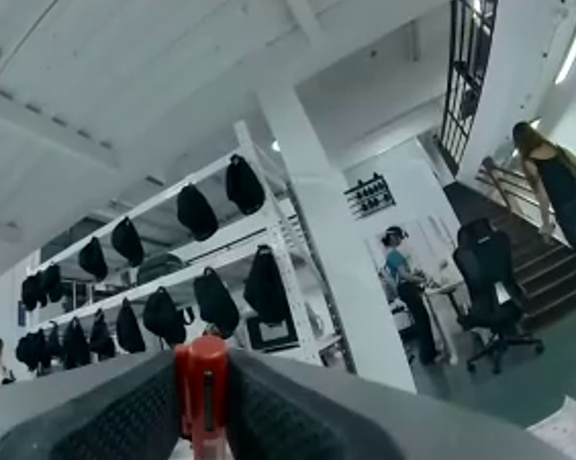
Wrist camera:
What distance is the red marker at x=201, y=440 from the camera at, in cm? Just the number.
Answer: 10.5
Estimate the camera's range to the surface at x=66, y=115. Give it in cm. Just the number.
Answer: 181.2
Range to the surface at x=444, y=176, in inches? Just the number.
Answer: 253.3
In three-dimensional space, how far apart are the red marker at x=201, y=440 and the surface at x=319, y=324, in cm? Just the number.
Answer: 137.1
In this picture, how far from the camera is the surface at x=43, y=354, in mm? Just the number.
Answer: 1486
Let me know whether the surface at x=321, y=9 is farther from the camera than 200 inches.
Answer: no
